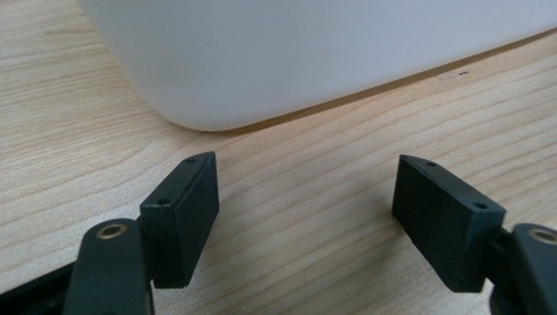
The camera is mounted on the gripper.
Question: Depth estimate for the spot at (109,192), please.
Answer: 10.9 cm

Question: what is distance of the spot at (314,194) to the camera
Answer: 11.0 cm

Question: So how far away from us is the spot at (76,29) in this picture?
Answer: 15.5 cm

